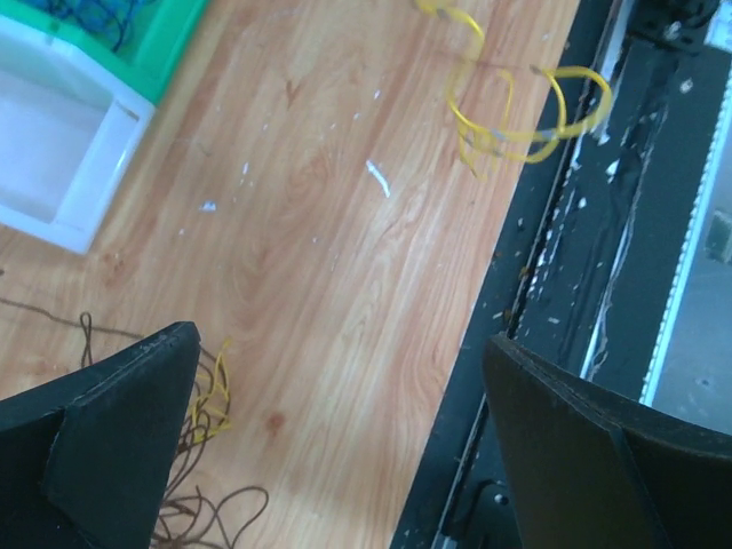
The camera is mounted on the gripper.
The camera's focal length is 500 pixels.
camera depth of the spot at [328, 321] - 15.1 in
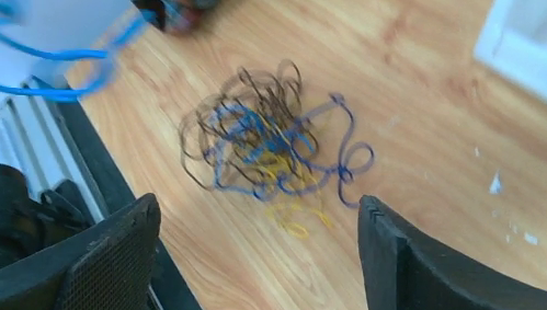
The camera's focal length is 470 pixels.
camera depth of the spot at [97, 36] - 25.7 in
